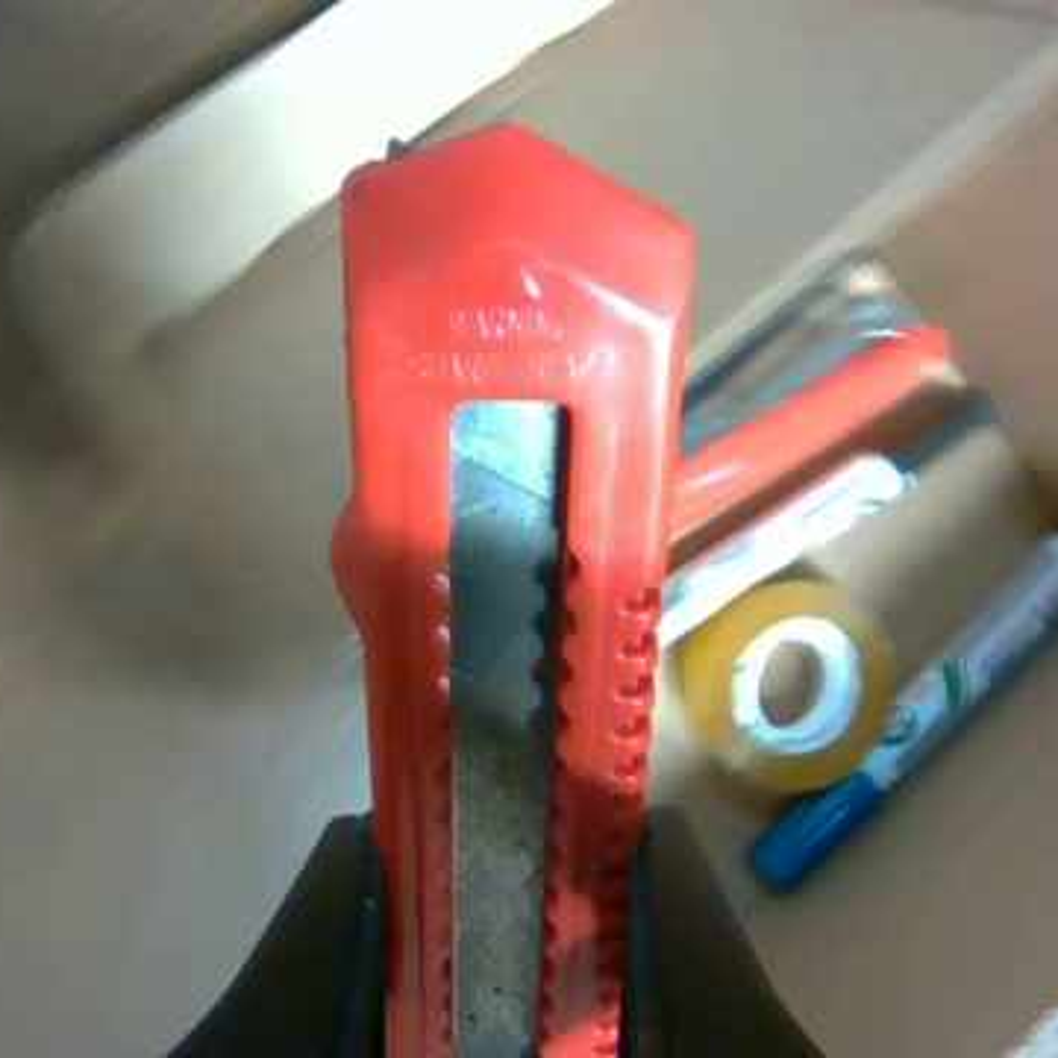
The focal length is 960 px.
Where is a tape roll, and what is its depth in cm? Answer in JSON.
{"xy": [797, 621], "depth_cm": 26.3}
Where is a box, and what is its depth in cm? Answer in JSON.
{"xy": [959, 142], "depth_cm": 18.0}
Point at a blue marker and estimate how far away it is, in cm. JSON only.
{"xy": [1056, 577], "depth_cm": 27.5}
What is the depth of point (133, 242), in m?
0.25
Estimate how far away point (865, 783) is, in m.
0.26
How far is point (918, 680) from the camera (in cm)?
27.4
